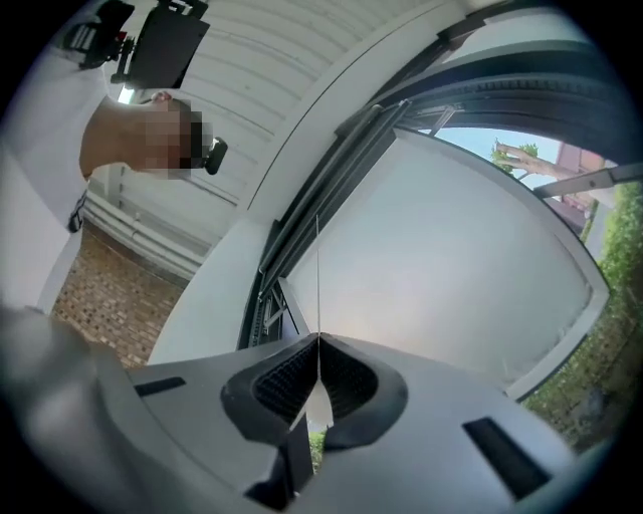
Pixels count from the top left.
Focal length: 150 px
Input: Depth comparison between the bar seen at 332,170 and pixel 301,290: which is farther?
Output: Pixel 301,290.
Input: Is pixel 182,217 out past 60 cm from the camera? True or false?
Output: True.
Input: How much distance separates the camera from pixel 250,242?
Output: 91.1 cm.
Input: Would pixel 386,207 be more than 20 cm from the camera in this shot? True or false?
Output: True.
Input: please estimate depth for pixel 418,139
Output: 35.6 cm.
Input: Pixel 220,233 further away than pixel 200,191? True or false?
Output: True.
